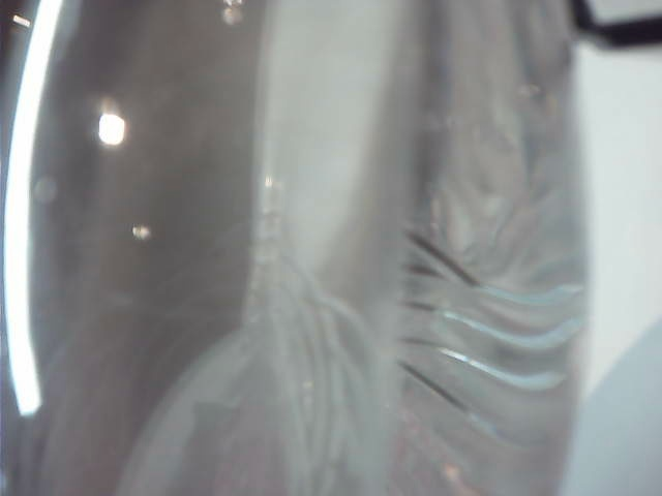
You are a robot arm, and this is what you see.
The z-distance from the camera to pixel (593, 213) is 169 mm.
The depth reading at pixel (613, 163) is 161 mm.
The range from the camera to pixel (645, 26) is 150 mm.
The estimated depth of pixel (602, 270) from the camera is 165 mm.
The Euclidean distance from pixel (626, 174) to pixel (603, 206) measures 13 mm.
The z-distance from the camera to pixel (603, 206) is 165 mm.
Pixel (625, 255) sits 156 mm from the camera.
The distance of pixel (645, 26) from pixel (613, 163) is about 44 mm.
